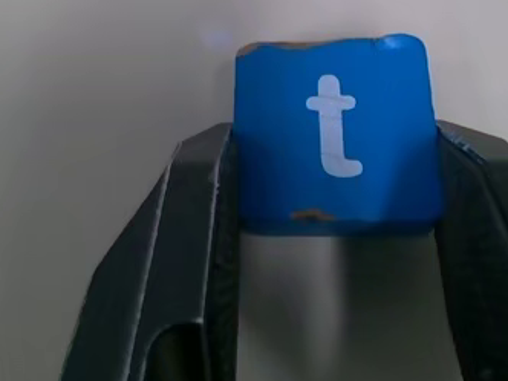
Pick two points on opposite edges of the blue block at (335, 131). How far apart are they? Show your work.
True span ≈ 3.2 cm
Edge pixels: (330, 43), (342, 233)
Apparent span = sqrt((342 - 330)^2 + (233 - 43)^2) = 190 px
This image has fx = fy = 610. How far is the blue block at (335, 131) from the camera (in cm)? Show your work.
Depth = focal length * true span / apparent span = 610 * 3.2 / 190 = 10.3 cm
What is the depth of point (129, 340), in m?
0.059
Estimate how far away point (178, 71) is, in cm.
11.5
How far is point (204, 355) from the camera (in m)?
0.062
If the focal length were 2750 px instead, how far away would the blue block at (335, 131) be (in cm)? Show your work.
Depth = focal length * true span / apparent span = 2750 * 3.2 / 190 = 46.3 cm
